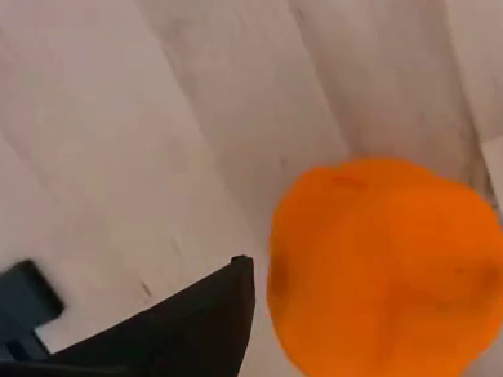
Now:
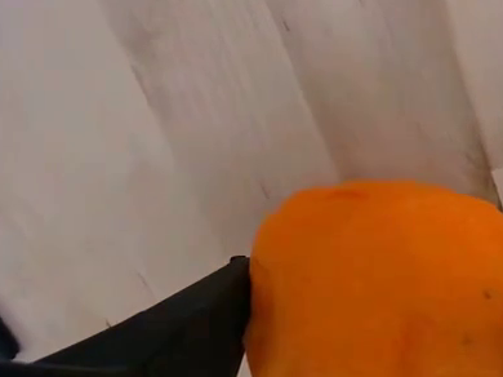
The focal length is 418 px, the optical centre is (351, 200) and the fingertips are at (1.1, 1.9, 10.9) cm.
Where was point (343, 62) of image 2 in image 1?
[352, 48]
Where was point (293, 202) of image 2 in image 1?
[303, 184]
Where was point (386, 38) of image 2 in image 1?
[389, 29]
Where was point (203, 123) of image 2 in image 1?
[228, 103]
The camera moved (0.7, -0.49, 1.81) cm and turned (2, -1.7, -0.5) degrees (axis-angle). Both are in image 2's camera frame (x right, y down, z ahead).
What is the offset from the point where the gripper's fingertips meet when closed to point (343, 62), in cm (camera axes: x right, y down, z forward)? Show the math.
Same point in image 1: (352, 48)
Lens distortion: small
With the camera's turn undone = (352, 48) rotated by (-2, 1.7, 0.5) degrees = (366, 64)
Shift in x = 366 - 343 = 23 px
Pixels from centre = 366 - 351 = 15 px
Depth = (focal length * move right - pixels from centre * move ahead) / shift = (418 * 0.7 - 15 * 1.81) / 23 = (292.6 - 27.15) / 23 = 265.45 / 23 = 11.5 cm
Right of the camera = (x - centre x) * depth / focal length = (343 - 351) * 11.5 / 418 = -0.2 cm
Down from the camera = (y - centre y) * depth / focal length = (62 - 200) * 11.5 / 418 = -3.8 cm
Offset = (right, down, depth) - fingertips = (-0.2, -3.8, 11.5) - (1.1, 1.9, 10.9) = (-1.3, -5.7, 0.6) cm
Between the fingers? no
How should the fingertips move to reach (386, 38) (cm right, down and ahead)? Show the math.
Same point in image 1: (389, 29)
Lens distortion: small, but there's too little parallax to triangulate reliably
Depth ~ 11.6 cm
Right of the camera = (x - centre x) * depth / focal length = (386 - 351) * 11.6 / 418 = 1.0 cm
Down from the camera = (y - centre y) * depth / focal length = (38 - 200) * 11.6 / 418 = -4.5 cm
Offset = (right, down, depth) - fingertips = (1.0, -4.5, 11.6) - (1.1, 1.9, 10.9) = (-0.1, -6.4, 0.7) cm
Between the fingers? no
